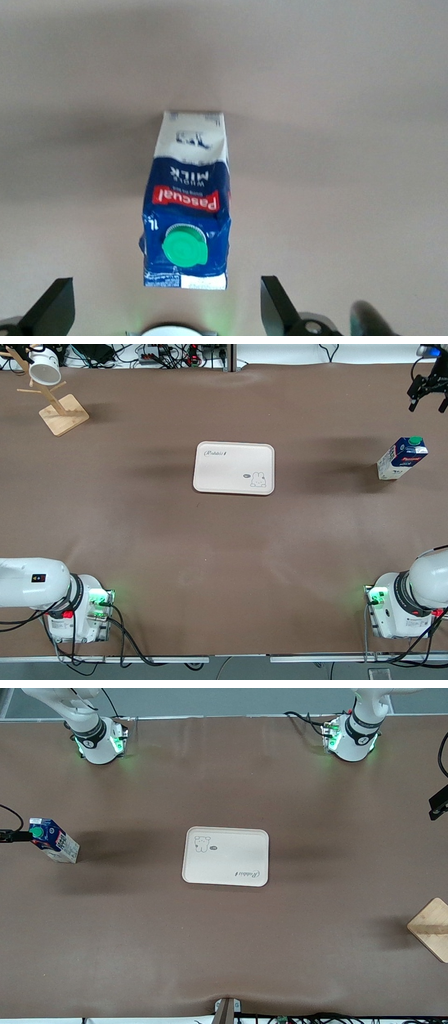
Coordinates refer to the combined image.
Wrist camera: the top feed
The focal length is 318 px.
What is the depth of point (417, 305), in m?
0.57
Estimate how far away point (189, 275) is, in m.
0.26
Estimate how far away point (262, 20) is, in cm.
34.2
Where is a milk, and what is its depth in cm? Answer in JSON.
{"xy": [186, 213], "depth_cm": 25.0}
